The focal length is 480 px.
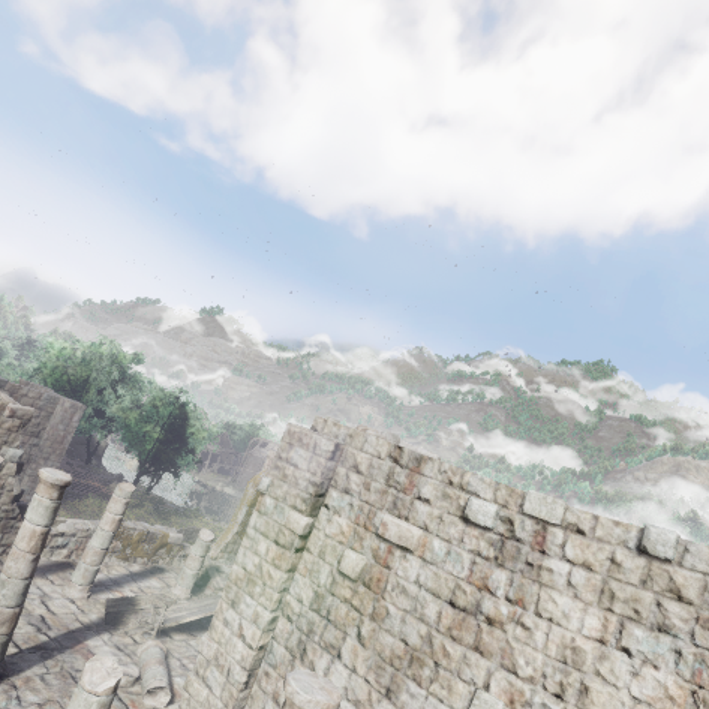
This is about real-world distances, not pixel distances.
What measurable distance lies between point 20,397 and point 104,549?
15.0m

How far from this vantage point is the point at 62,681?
364 inches

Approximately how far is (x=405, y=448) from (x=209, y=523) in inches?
1314

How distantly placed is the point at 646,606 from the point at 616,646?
0.63 m

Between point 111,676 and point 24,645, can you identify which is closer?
point 111,676

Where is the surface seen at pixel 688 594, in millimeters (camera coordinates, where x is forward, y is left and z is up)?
(5703, -4053, -2952)

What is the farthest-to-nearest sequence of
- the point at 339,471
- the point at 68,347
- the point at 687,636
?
the point at 68,347 → the point at 339,471 → the point at 687,636

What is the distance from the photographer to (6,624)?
840cm

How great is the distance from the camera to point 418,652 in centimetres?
699

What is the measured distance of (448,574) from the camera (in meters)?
7.23

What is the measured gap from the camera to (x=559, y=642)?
6.18 metres

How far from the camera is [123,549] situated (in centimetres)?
1665

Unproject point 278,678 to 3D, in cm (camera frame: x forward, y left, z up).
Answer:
(802, 135, -574)

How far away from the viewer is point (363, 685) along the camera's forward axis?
23.6ft

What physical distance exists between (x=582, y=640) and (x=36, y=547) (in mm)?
9341

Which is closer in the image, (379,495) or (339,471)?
(379,495)

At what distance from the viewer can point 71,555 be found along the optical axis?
15329 mm

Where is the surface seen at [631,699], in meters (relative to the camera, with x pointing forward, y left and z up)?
(5.56, -3.34, -4.19)

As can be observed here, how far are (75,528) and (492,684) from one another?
568 inches

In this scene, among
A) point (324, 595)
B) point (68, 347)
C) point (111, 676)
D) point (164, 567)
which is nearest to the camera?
point (111, 676)

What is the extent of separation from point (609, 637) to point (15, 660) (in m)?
11.1

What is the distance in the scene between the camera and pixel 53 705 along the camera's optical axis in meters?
8.49

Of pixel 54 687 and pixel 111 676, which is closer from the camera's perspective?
pixel 111 676
